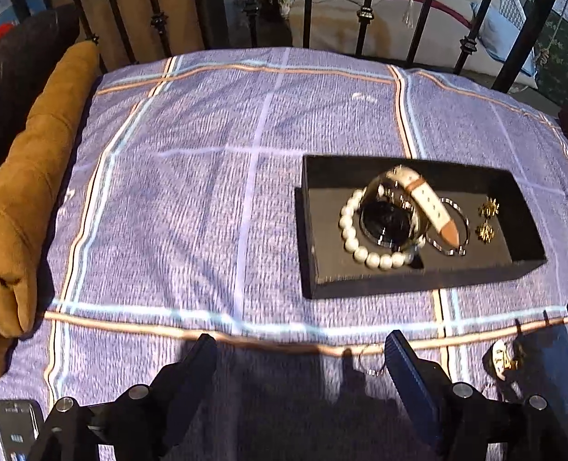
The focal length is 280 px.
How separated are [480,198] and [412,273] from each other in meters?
0.15

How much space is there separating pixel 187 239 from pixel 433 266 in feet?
0.62

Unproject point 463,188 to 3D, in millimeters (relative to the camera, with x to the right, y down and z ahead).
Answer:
(165, -44, 224)

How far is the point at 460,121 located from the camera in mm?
279

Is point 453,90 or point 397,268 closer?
point 397,268

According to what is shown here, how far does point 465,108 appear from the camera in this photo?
0.29 meters

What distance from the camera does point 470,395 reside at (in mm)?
61

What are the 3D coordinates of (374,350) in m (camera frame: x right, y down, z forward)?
(0.059, 0.078, 0.165)

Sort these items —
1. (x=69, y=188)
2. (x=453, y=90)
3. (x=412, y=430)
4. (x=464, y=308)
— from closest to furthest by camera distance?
(x=412, y=430) < (x=464, y=308) < (x=69, y=188) < (x=453, y=90)

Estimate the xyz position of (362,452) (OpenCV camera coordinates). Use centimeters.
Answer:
(4.6, 13.4, 12.8)

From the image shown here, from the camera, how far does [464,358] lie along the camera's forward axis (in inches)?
6.23

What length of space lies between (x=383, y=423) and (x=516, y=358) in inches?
4.99

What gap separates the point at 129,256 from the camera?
19.7 cm

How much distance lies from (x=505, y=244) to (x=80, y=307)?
37.3cm

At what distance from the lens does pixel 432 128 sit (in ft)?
0.89

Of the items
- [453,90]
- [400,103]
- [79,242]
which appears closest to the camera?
[79,242]

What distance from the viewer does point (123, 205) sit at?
221 millimetres

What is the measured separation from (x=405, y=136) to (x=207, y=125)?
0.656ft

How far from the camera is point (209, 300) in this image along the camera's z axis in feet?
0.59

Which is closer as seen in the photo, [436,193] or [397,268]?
[397,268]

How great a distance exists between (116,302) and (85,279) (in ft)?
0.14

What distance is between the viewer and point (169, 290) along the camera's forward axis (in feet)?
0.59
